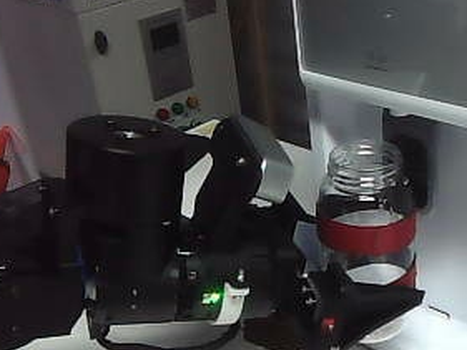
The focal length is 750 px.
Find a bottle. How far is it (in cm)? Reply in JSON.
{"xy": [366, 214], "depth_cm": 45.5}
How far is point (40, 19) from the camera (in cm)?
190.7
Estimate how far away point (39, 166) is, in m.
2.32
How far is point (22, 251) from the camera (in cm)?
40.4
